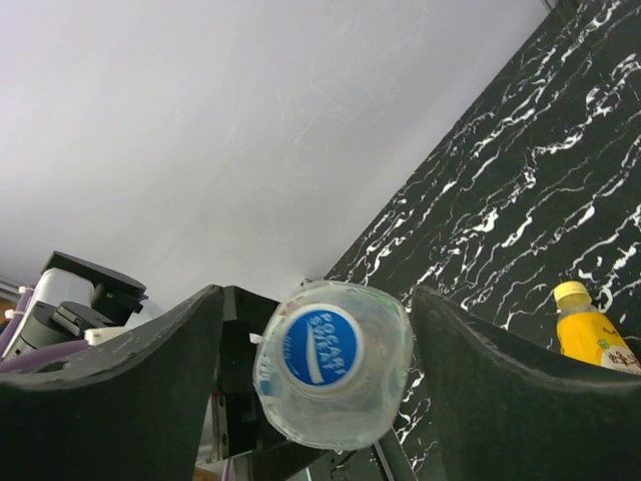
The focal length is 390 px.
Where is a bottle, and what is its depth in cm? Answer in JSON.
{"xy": [335, 353], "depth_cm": 12.6}
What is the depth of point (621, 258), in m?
0.41
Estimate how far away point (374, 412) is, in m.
0.15
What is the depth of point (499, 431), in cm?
7.6
